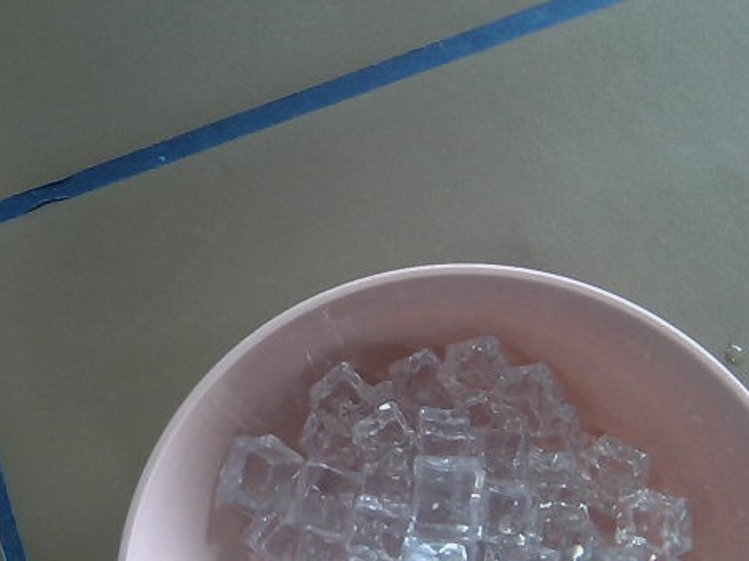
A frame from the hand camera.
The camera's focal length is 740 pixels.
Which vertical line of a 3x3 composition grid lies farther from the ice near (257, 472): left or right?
Right
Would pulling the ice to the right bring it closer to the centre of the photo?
Yes
